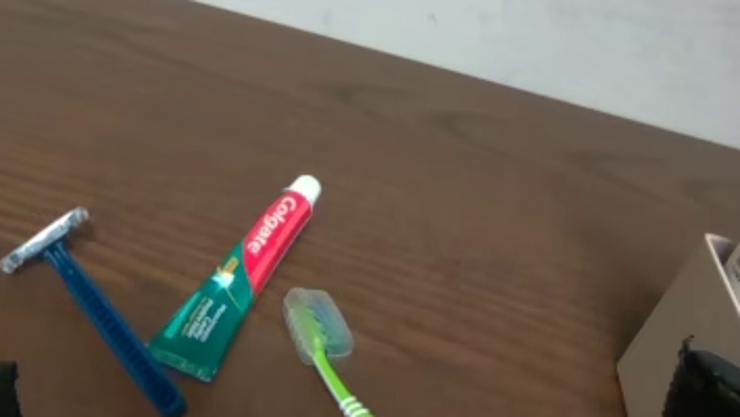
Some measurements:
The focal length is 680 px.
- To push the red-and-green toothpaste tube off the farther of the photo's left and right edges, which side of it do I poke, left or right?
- Left
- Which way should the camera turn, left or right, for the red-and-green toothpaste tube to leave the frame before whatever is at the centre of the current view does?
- Right
